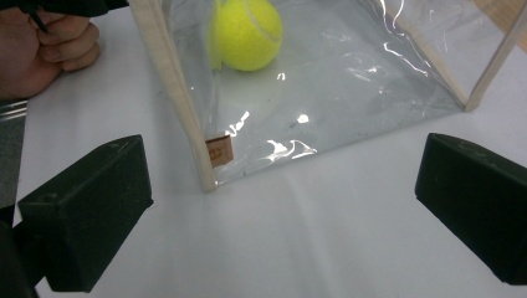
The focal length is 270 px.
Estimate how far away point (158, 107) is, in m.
0.265
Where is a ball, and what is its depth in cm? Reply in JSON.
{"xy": [245, 30], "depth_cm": 23.1}
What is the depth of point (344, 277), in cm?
18.5
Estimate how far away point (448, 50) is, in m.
0.277
